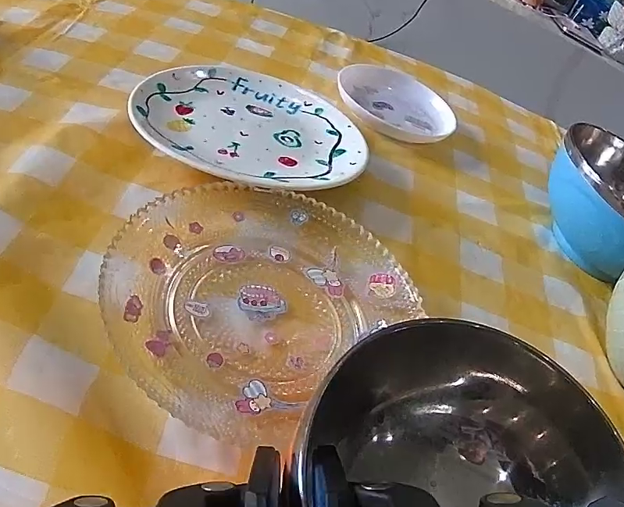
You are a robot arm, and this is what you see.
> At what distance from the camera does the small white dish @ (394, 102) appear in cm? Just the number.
44.6
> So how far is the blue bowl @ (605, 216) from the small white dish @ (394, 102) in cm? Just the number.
19.1
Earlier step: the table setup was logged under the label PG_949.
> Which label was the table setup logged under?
It was PG_949.
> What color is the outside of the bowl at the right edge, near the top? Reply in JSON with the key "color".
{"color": "blue"}
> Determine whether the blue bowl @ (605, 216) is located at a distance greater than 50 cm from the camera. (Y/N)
N
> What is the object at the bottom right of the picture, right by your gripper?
It is a shiny dark metal bowl.
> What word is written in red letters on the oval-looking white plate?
The lettering is blue, not red; it says "Fruity".
